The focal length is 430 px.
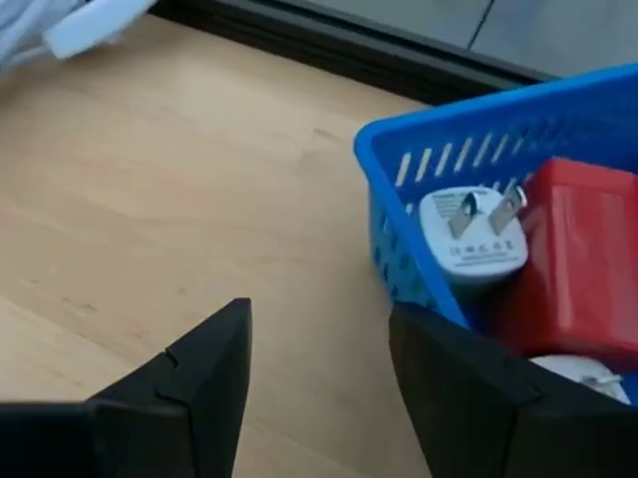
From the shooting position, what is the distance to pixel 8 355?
131 mm

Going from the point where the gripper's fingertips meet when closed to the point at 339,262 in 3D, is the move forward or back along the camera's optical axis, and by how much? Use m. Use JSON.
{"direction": "forward", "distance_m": 0.052}

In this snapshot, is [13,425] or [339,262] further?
[339,262]

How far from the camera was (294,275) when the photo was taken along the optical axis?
0.514ft

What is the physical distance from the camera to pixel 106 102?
0.185 m

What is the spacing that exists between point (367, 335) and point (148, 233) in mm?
89

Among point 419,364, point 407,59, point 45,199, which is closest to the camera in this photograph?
point 419,364

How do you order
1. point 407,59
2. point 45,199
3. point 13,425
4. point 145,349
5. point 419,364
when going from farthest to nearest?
point 407,59 → point 45,199 → point 145,349 → point 419,364 → point 13,425

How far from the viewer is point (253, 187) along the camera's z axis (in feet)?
0.567

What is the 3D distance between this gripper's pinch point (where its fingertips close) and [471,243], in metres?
0.045

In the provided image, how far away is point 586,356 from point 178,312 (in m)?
0.118

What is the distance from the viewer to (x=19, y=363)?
0.130 meters

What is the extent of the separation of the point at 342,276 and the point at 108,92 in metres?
0.136

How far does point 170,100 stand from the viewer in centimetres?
19.0

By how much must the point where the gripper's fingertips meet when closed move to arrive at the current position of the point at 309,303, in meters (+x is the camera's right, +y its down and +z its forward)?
(-0.004, 0.004, 0.043)

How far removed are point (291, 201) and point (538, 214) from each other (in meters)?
0.087

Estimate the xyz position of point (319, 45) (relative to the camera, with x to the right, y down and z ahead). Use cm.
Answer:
(0.0, -9.2, 20.6)

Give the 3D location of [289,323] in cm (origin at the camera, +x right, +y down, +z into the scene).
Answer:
(-1.1, 2.9, 14.8)

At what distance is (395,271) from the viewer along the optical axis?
12.6 cm

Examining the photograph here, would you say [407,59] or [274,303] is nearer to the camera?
[274,303]

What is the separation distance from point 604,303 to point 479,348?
5.0 cm

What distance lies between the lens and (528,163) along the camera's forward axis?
0.462ft

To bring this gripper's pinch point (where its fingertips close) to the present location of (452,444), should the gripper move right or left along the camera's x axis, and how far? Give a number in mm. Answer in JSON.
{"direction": "right", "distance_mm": 23}

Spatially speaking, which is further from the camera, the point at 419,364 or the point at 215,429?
the point at 419,364

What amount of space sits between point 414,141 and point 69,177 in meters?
0.134

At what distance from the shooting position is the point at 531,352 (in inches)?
4.44

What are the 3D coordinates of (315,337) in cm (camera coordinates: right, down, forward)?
(-0.2, 3.4, 14.7)
